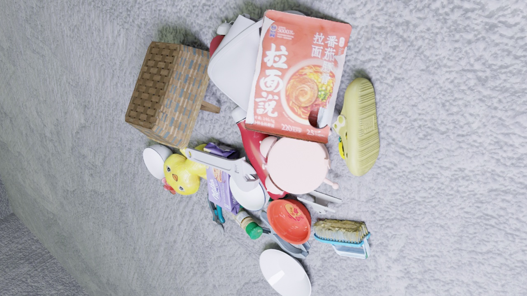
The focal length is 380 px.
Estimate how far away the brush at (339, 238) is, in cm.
87.6
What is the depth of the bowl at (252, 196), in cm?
98.1
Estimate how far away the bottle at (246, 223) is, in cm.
106.2
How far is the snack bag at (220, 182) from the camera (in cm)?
104.6
